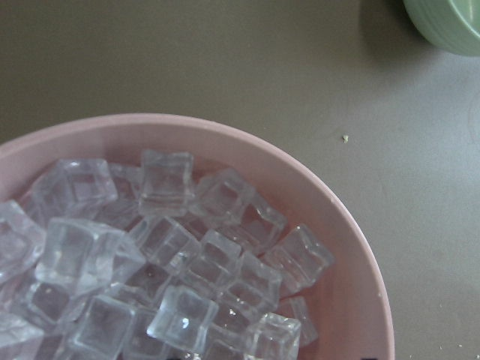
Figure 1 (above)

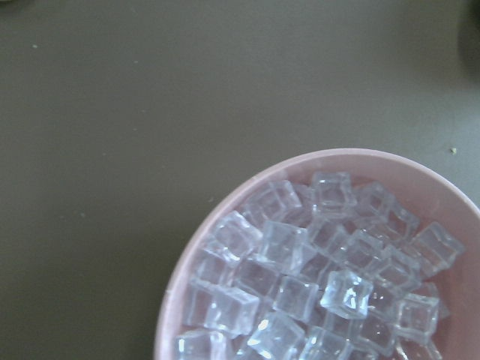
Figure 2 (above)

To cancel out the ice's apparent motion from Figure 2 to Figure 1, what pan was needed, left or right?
left

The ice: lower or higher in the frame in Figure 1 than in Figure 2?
higher

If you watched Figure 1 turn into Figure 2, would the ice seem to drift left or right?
right

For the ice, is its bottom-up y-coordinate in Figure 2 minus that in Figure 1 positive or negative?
negative

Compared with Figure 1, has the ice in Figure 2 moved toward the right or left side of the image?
right

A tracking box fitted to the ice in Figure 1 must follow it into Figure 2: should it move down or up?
down

